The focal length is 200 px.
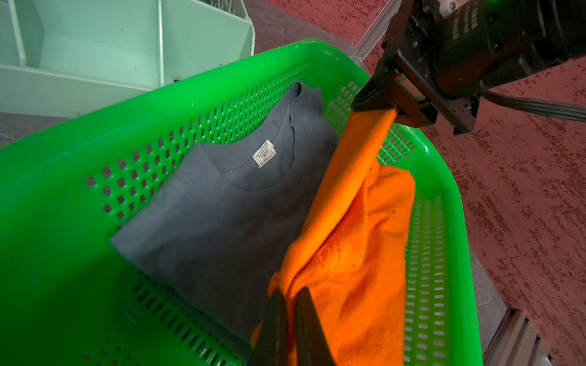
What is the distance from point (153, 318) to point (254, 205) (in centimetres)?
10.7

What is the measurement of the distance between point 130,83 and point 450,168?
62.2 cm

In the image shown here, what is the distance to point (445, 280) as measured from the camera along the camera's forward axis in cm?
19.3

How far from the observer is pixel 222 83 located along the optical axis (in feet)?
0.466

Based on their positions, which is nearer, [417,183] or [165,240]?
[165,240]

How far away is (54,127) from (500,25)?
0.221 m

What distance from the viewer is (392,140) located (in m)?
0.304

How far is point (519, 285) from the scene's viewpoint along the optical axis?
41.5cm

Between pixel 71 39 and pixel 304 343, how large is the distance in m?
0.274

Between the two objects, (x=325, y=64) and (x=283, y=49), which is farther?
(x=325, y=64)

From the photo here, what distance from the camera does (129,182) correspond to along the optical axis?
4.48 inches

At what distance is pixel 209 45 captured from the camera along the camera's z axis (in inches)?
8.57

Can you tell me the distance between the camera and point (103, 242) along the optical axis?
11.5 centimetres

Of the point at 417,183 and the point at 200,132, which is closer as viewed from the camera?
the point at 200,132

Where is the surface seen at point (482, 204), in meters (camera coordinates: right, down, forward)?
(0.425, 0.048, 0.456)

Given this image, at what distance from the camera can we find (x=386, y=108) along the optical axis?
190 mm

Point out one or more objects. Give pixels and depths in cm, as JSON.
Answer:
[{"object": "grey t-shirt", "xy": [222, 221], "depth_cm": 17.6}]

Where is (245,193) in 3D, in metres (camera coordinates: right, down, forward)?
(-0.043, 0.011, 0.195)
